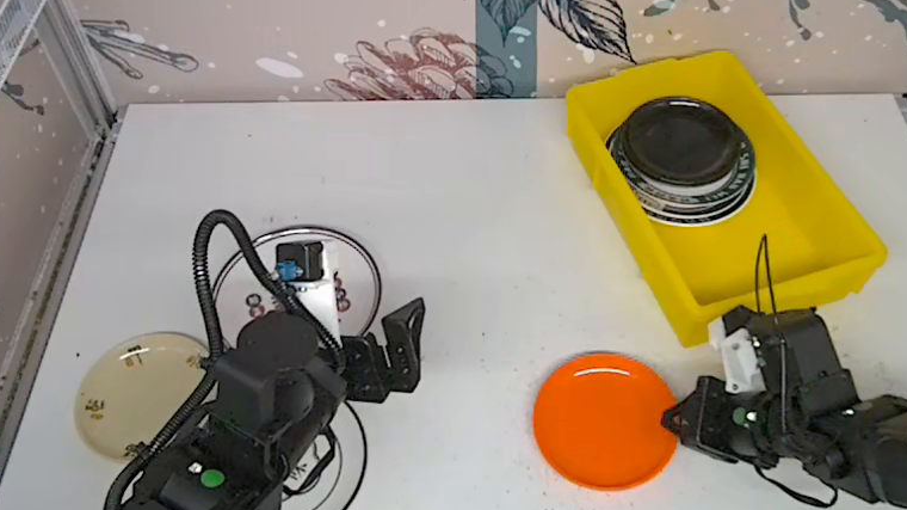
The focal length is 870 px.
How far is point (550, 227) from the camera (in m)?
1.108
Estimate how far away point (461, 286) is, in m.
1.054
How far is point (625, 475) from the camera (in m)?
0.875
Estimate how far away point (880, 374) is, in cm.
97.1
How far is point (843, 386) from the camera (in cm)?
72.6
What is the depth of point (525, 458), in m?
0.912
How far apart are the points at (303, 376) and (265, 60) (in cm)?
72.7
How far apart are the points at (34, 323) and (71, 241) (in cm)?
12.5
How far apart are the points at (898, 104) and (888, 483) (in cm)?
78.7
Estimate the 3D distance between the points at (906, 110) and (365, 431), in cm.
90.9
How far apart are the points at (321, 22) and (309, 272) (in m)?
0.586
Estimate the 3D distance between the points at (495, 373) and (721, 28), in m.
0.585
